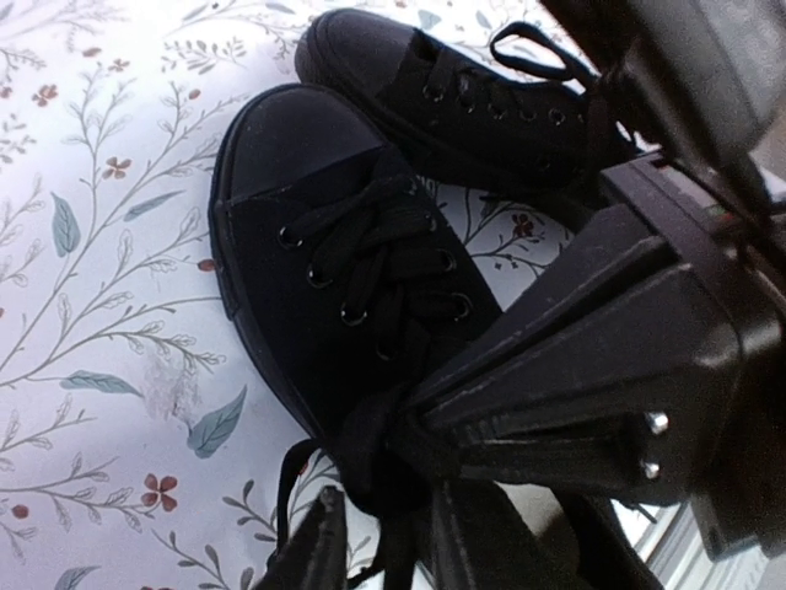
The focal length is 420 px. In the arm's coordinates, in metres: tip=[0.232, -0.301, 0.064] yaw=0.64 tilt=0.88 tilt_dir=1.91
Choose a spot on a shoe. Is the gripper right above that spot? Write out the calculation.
Shoe: pixel (353, 289)
Going straight down, the gripper lands at: (384, 499)
Gap right in the image ≈ -0.006 m
Gap up in the image ≈ 0.062 m
Image right, in the arm's axes = (cos(yaw), sin(yaw)) = (cos(0.64), sin(0.64)) = (0.802, 0.597)
Image up, in the arm's axes = (-sin(yaw), cos(yaw)) = (-0.597, 0.802)
Move = gap right × image right + gap up × image up = -0.006 × (0.802, 0.597) + 0.062 × (-0.597, 0.802) = (-0.042, 0.046) m
New position = tip + move = (0.232, -0.301) + (-0.042, 0.046) = (0.190, -0.255) m
Distance to move = √((-0.042)² + 0.046²) = 0.062 m
Lined up (within 0.02 m)? 0.062 ≥ 0.02, so no
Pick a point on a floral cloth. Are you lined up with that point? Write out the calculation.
Floral cloth: pixel (145, 436)
Going straight down, the gripper lands at: (384, 499)
Gap right in the image ≈ -0.073 m
Gap up in the image ≈ 0.012 m
Image right, in the arm's axes = (cos(yaw), sin(yaw)) = (cos(0.64), sin(0.64)) = (0.802, 0.597)
Image up, in the arm's axes = (-sin(yaw), cos(yaw)) = (-0.597, 0.802)
Move = gap right × image right + gap up × image up = -0.073 × (0.802, 0.597) + 0.012 × (-0.597, 0.802) = (-0.066, -0.034) m
New position = tip + move = (0.232, -0.301) + (-0.066, -0.034) = (0.166, -0.335) m
Distance to move = √((-0.066)² + (-0.034)²) = 0.074 m
Lined up (within 0.02 m)? 0.074 ≥ 0.02, so no
